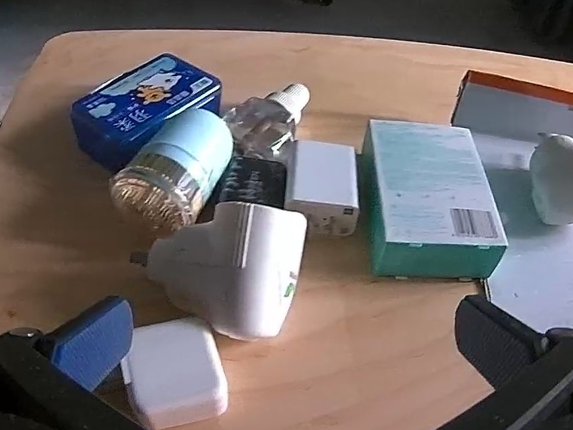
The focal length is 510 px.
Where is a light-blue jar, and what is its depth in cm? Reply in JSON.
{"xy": [162, 188], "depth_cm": 23.8}
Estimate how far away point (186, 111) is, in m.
0.276
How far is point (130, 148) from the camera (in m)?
0.274
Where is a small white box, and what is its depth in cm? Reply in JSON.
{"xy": [174, 375], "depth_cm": 18.5}
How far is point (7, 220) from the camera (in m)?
0.258
